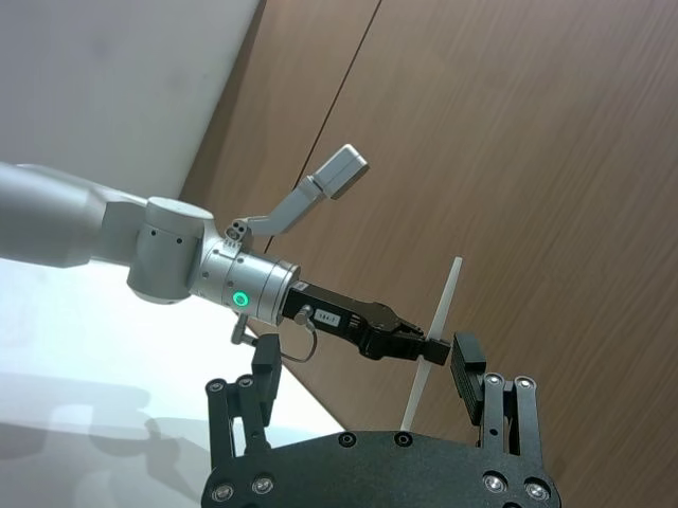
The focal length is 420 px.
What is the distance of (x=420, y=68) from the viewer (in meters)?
0.623

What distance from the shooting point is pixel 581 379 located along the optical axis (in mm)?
431

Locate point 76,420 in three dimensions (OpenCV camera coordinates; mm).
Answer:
(-265, 168, 414)

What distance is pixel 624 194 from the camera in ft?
1.417

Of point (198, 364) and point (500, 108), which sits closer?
point (500, 108)

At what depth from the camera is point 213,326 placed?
2.339ft

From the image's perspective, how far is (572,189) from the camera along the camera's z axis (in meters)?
0.464

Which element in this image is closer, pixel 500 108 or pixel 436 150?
pixel 500 108

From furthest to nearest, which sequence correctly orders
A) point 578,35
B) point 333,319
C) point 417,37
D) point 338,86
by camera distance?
1. point 338,86
2. point 417,37
3. point 578,35
4. point 333,319

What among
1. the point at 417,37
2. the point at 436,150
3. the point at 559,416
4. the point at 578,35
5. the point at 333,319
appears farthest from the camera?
the point at 417,37

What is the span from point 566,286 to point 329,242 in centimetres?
35.4

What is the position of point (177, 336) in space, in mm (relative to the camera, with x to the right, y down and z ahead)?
(-250, 125, 634)

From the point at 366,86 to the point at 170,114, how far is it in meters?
0.483

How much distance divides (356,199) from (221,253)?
1.129 feet

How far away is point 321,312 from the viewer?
13.65 inches

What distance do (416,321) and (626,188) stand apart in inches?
11.20

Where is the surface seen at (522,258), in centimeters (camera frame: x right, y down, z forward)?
(21.3, 0.5, 48.7)

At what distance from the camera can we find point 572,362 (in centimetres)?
43.9

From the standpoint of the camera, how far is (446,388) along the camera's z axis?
52.1 centimetres

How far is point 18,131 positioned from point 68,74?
0.141 metres

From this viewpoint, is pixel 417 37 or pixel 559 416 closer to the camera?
pixel 559 416

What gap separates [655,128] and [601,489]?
0.368 meters

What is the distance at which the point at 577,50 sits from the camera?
482 mm
